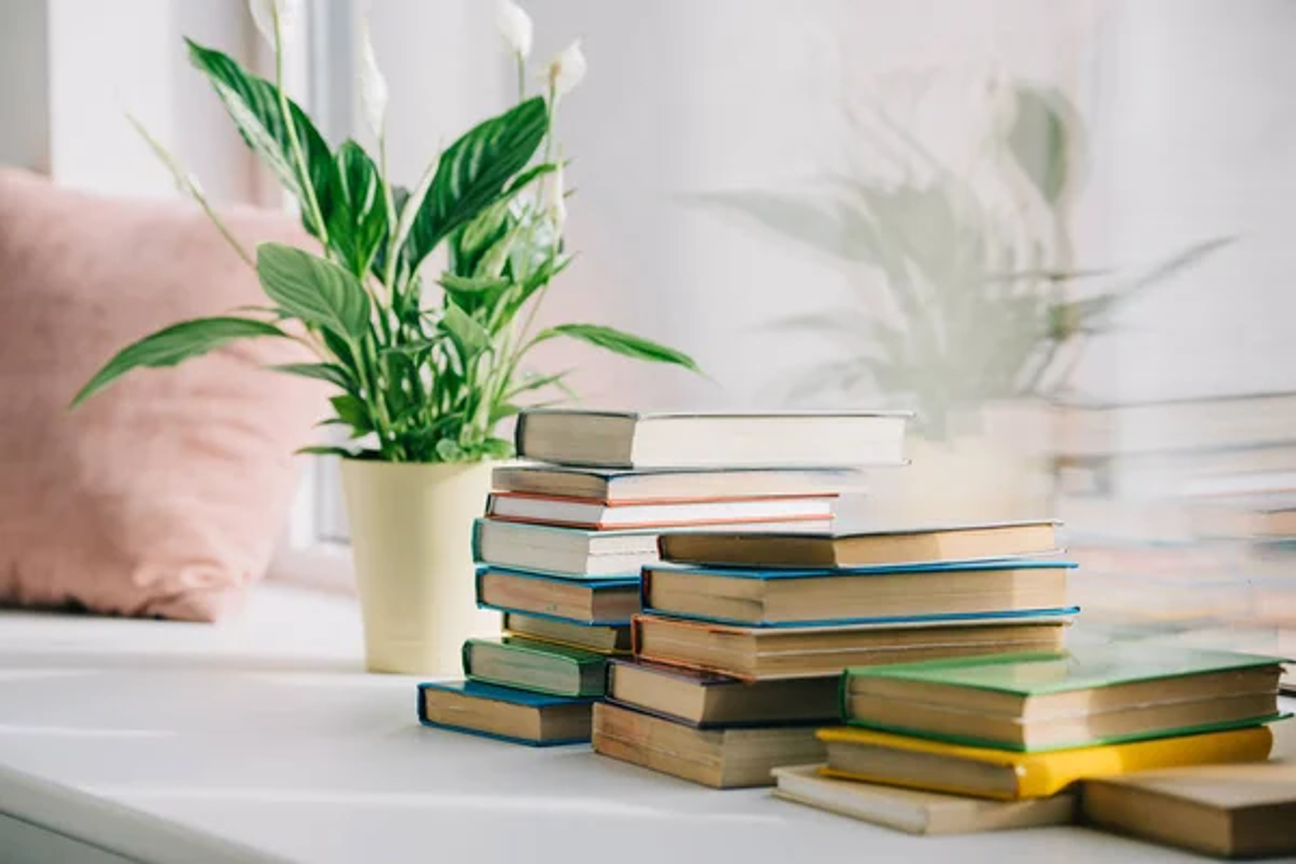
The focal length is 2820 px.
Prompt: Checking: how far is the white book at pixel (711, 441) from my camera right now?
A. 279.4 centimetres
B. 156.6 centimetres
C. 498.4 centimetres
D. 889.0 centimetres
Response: B

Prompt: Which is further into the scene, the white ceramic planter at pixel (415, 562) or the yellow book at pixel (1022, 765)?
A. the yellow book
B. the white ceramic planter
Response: B

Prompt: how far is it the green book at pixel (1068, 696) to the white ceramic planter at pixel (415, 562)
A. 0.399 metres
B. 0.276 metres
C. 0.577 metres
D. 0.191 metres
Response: C

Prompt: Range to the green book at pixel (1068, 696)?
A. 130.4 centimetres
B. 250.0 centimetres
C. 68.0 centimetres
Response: A

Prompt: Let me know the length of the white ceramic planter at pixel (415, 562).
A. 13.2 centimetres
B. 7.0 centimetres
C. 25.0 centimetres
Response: A

